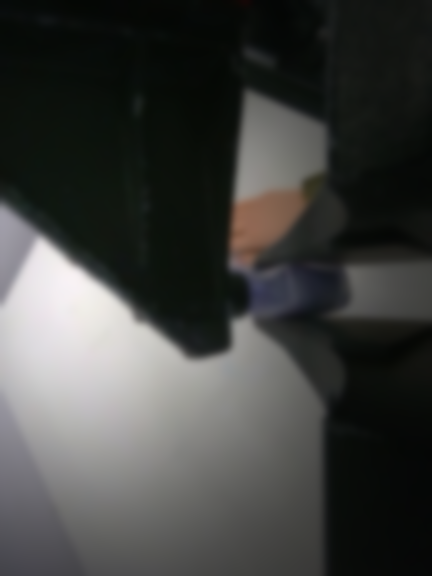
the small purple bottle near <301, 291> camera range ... 10.8 cm
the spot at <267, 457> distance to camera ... 39.6 cm
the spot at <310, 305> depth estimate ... 11.1 cm
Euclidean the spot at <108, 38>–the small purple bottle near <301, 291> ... 7.9 cm
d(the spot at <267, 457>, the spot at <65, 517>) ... 38.1 cm
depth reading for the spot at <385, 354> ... 6.9 cm
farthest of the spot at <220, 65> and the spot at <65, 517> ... the spot at <65, 517>
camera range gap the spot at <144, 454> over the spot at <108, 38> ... 42.2 cm
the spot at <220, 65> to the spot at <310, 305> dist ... 7.0 cm
